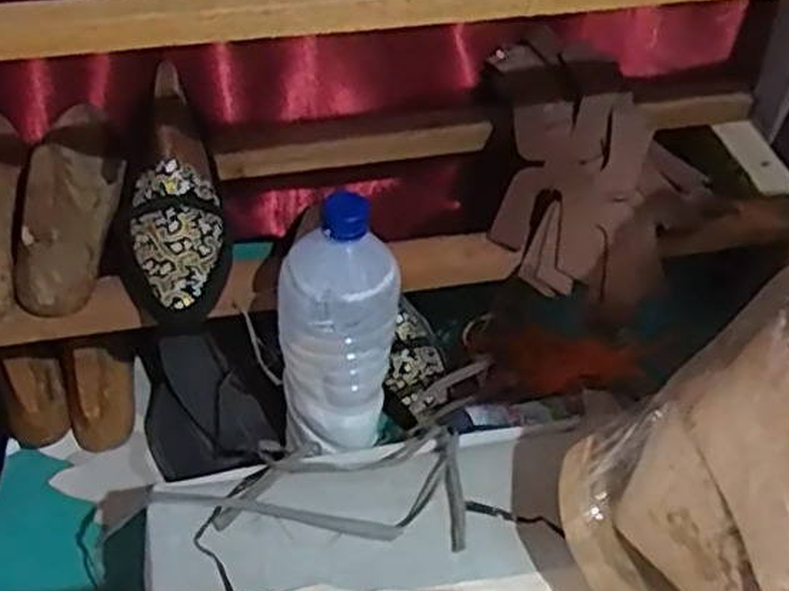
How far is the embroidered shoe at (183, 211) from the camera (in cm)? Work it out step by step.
Edge pixels: (157, 69), (207, 318)
Physical size across the line of sight ~ 20.2 cm
Size in the image = sqrt((207 - 157)**2 + (318 - 69)**2) = 254 px
Focal length ~ 870 px
Depth = focal length * physical size / size in the image = 870 * 20.2 / 254 = 69.2 cm
